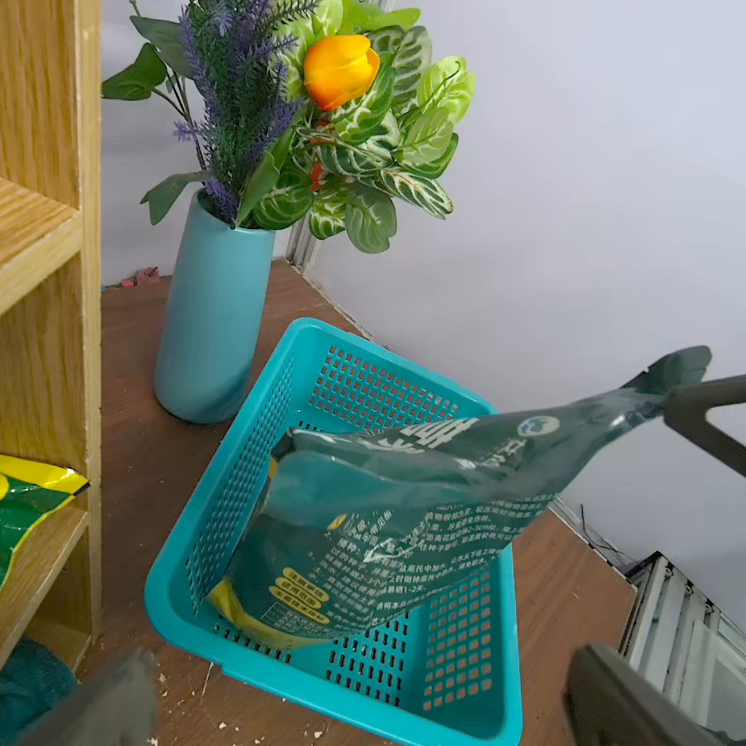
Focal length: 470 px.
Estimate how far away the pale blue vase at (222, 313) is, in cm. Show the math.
Actual size ≈ 8.7 cm
Endpoints: (167, 302), (261, 321)
Size in the image = √((261 - 167)² + (321 - 302)²) = 96 px
Depth = focal length × actual size / size in the image = 470 × 8.7 / 96 = 42.6 cm
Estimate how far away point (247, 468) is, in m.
0.419
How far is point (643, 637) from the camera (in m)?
0.548
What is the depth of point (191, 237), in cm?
39.2
